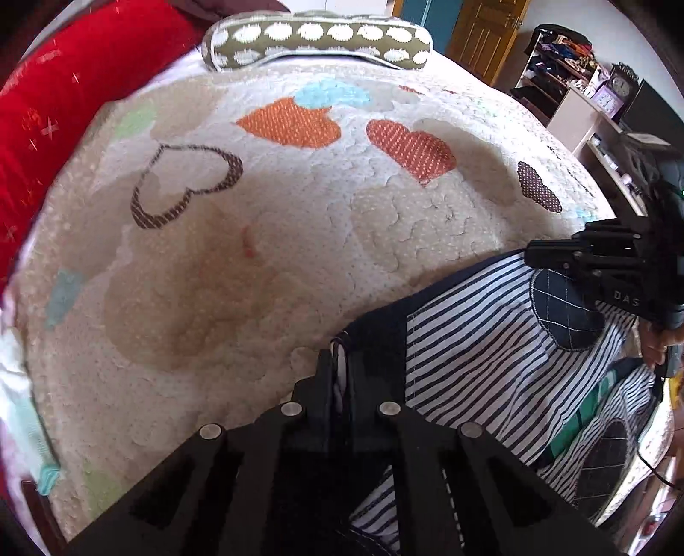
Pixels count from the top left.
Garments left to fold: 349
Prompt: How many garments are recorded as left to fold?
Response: 349 garments

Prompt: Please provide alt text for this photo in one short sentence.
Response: Black grippers handle a striped garment on a bed with a heart-patterned cover.

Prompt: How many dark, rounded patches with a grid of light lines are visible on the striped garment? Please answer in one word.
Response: Two

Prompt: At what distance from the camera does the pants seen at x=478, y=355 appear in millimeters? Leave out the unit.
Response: 135

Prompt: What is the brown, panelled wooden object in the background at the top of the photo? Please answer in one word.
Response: Door

